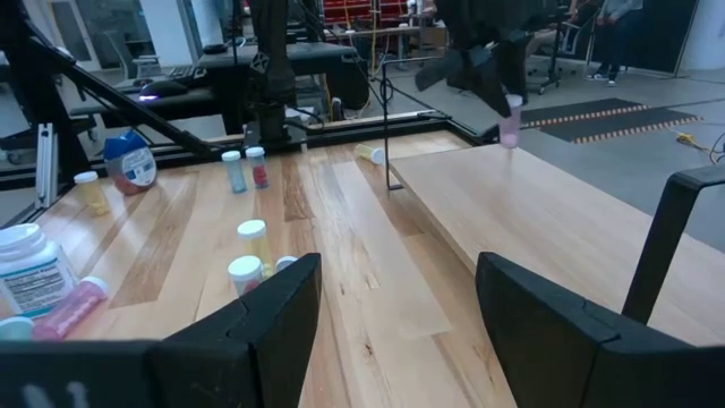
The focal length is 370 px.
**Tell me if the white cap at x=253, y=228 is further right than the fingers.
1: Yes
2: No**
2

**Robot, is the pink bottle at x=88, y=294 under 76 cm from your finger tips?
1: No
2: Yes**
2

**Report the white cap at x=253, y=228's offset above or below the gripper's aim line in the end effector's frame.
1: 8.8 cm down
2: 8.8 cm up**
1

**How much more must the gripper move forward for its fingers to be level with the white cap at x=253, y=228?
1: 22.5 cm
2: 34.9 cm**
1

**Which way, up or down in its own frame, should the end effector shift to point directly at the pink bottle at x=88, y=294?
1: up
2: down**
2

